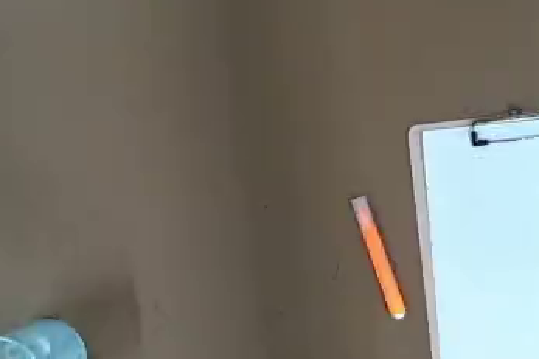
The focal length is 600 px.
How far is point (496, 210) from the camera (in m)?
0.621
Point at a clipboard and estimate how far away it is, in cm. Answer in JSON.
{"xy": [524, 195], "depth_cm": 61.9}
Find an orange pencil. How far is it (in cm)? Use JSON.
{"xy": [361, 207], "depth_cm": 62.2}
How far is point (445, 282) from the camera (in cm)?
62.8
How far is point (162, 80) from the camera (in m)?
0.620
